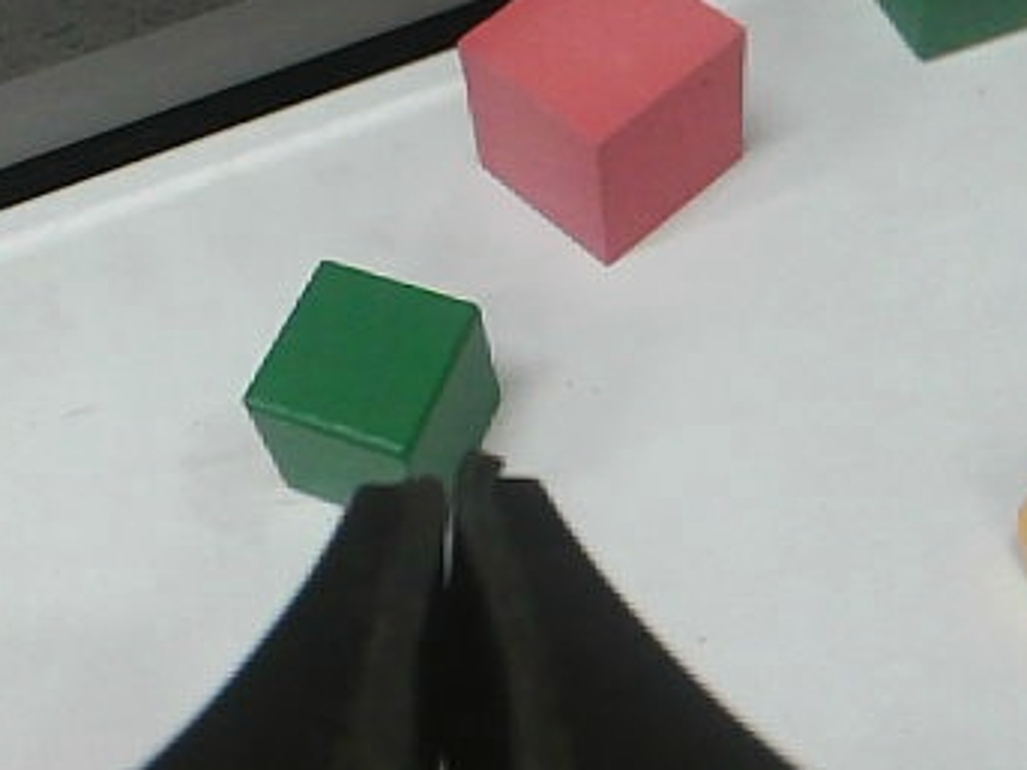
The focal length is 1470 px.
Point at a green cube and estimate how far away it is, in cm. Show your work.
Location: (372, 387)
Edge pixels: (267, 357), (483, 429)
Apparent size = √((483 − 267)² + (429 − 357)²) = 228 px
Actual size ≈ 6.3 cm
Depth = focal length × actual size ÷ apparent size = 1470 × 6.3 ÷ 228 = 40.6 cm
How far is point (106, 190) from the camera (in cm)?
48.8
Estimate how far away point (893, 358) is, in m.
0.411
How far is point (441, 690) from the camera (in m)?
0.104
